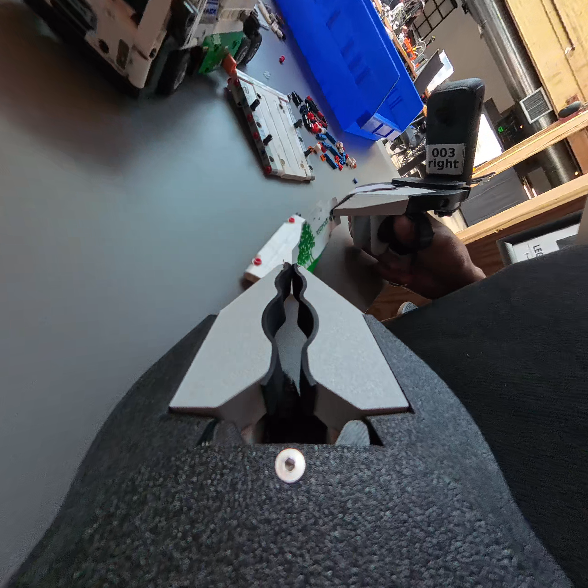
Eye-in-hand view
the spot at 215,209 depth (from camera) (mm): 170
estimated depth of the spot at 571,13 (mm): 4042
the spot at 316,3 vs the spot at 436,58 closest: spot at 316,3
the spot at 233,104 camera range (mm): 227
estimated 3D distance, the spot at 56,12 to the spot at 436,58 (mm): 3528
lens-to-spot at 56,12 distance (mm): 120
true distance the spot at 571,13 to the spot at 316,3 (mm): 7151
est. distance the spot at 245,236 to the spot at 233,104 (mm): 142
